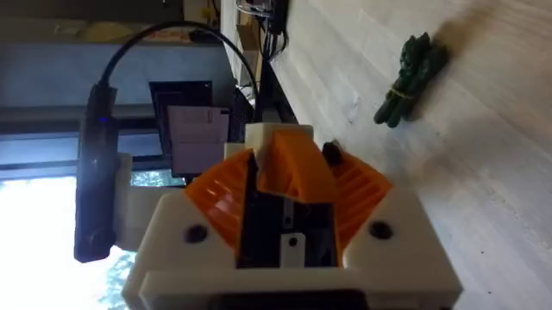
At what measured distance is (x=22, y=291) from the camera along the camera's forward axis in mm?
2520

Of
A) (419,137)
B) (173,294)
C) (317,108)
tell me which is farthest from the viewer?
(317,108)

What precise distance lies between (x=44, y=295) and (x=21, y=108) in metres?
1.584

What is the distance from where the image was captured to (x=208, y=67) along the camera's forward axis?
117.24 inches

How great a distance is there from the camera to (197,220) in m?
0.118

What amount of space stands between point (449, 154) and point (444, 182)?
2.7 cm

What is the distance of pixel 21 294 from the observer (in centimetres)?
251.1

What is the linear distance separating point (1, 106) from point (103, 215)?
10.783 ft

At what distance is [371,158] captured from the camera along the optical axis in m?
0.392

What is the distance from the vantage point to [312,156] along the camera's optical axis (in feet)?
0.505

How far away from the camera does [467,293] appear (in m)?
0.262

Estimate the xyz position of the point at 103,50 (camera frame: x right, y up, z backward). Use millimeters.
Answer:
(-1490, 848, -2658)

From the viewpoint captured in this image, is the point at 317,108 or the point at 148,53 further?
the point at 148,53

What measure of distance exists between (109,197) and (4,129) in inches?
130.07

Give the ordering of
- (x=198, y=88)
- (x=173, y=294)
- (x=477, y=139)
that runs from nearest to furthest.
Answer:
(x=173, y=294), (x=477, y=139), (x=198, y=88)

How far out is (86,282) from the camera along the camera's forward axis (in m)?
2.681

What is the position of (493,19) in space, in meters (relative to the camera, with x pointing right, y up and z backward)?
(0.155, 0.095, -0.228)

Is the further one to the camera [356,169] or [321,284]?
[356,169]

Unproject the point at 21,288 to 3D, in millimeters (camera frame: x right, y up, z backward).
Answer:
(-2065, -1111, -2526)

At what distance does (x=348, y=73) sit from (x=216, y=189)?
1.147 feet

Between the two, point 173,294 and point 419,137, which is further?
point 419,137

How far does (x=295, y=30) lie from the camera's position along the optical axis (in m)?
0.639

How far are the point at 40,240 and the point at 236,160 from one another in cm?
335.0
